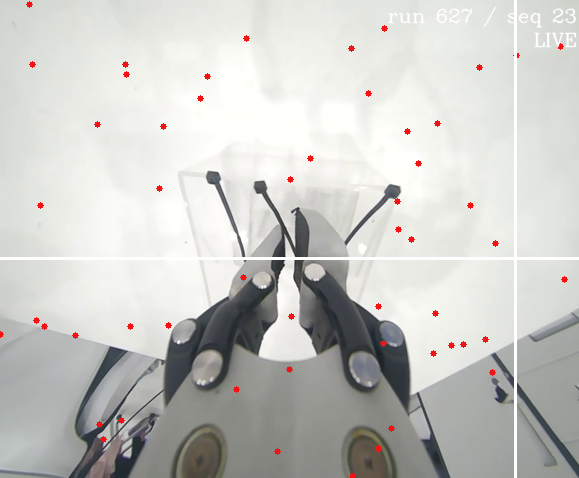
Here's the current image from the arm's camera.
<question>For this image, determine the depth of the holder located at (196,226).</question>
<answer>Estimated at 146 millimeters.</answer>
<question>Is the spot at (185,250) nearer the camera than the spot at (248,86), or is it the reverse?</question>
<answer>It looks like the spot at (248,86) is nearer.</answer>
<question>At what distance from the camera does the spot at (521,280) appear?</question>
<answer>149 millimeters, roughly.</answer>
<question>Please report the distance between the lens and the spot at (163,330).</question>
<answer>It's 222 millimeters away.</answer>
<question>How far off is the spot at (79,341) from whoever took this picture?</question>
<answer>400 millimeters.</answer>
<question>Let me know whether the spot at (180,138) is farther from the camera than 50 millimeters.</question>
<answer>Yep</answer>
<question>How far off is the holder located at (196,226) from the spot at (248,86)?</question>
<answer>I'd say 96 millimeters.</answer>
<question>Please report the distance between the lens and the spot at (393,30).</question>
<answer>Depth: 85 millimeters.</answer>
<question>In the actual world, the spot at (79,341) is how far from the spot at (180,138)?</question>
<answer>roughly 542 millimeters</answer>
